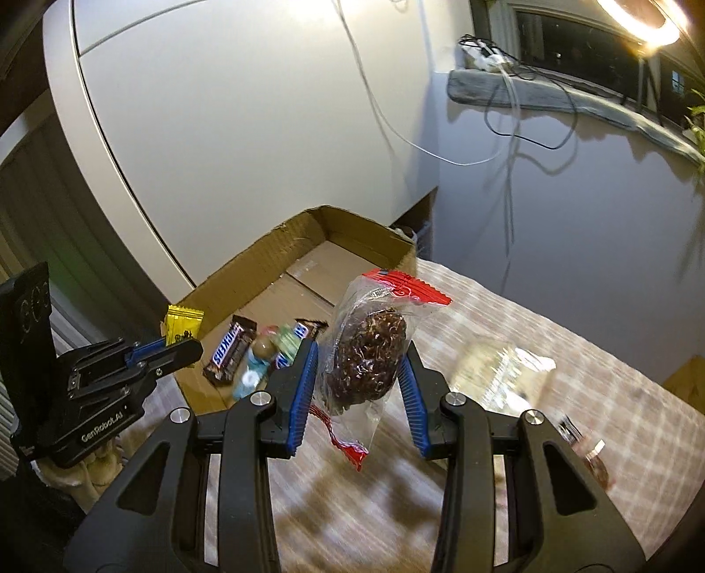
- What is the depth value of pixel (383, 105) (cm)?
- Depth: 43.0 centimetres.
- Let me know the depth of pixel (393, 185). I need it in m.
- 0.556 metres, roughly.
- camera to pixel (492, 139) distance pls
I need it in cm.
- Roughly 49.3 centimetres from the viewpoint.
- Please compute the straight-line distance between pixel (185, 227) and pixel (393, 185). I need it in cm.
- I'd say 42.0 centimetres.
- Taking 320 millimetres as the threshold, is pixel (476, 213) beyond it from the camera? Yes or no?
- yes
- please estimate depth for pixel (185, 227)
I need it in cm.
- I'd say 28.8 centimetres.
